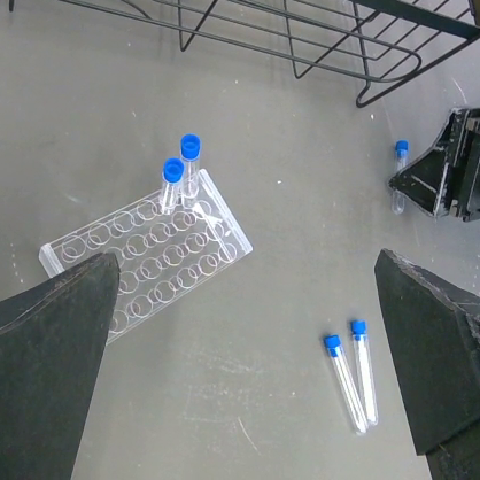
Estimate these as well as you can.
If the image were rotated by two quarter turns, would the blue-capped test tube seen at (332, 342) sit on the left or right?

Left.

A person stands in front of the camera, facing it. Which of their hands, right or left, is farther from the blue-capped test tube?

Right.

Would a gripper nudging the rack seen at (393, 8) straight to the image's vertical midline push it left or right?

Left.

